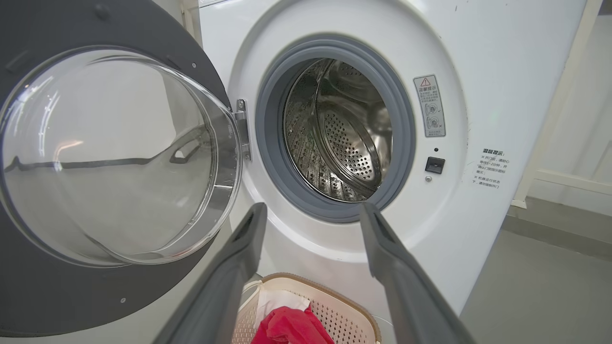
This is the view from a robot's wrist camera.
Query: does the point at x=504, y=108 sit further than 100 mm away from the lens
Result: yes
Query: Roughly how much farther back than the point at x=500, y=15 is the point at x=238, y=77, in mm? A rough figure will do.
Result: approximately 285 mm
Query: What's the range from the camera to the point at x=293, y=240, in mm? A rough figure will do.
Result: approximately 584 mm
Query: How far off is the point at x=491, y=235 from whoever took this picture, in mm? A rough figure will do.
Result: approximately 319 mm
Query: From the camera, how far is the point at x=384, y=319, in mm? A rough figure will do.
Result: approximately 491 mm
Query: Please report the distance between the lens and the point at x=398, y=95. In mm, please. A rough figure will do.
Result: approximately 342 mm
